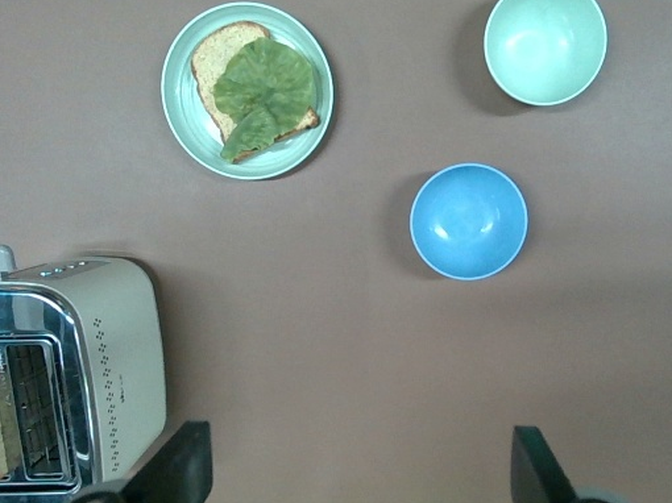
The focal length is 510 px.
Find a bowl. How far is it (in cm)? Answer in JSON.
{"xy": [546, 25], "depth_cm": 58.7}
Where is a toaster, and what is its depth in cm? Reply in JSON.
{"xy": [66, 331], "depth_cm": 47.4}
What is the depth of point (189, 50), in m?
0.589
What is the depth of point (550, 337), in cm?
66.7
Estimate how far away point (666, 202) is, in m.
0.638
